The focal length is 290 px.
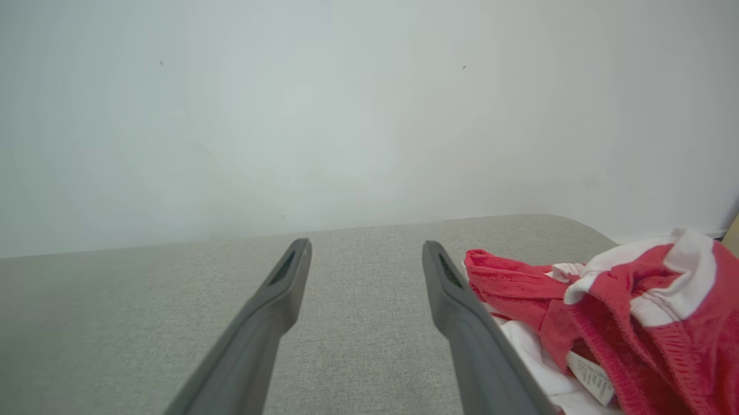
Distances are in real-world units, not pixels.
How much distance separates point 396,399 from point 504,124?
0.58m

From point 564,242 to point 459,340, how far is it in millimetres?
346

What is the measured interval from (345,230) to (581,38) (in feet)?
1.92

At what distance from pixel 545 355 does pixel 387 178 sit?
1.571 ft

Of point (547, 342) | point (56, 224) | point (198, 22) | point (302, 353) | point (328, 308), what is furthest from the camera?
point (56, 224)

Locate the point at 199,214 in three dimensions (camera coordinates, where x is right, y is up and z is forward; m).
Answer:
(-0.376, -0.015, 0.635)

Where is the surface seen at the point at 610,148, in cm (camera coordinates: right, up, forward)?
(56.1, 13.8, 63.2)

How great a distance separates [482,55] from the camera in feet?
1.73

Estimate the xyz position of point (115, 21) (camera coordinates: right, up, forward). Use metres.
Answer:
(-0.435, 0.326, 0.464)

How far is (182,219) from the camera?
0.64m

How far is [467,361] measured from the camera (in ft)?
0.22

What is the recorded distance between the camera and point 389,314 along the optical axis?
0.24 m

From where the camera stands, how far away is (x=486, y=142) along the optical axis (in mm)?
606

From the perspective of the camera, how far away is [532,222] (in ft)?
1.29

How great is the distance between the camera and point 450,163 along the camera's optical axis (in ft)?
2.05

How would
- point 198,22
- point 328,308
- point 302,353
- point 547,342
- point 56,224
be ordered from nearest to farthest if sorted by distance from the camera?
point 547,342, point 302,353, point 328,308, point 198,22, point 56,224

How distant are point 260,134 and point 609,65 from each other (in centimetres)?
72.2

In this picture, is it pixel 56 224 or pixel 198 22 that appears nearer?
pixel 198 22

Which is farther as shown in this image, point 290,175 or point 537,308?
point 290,175

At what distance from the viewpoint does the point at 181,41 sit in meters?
0.49

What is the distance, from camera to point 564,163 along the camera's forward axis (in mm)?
643

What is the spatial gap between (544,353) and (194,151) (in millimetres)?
643
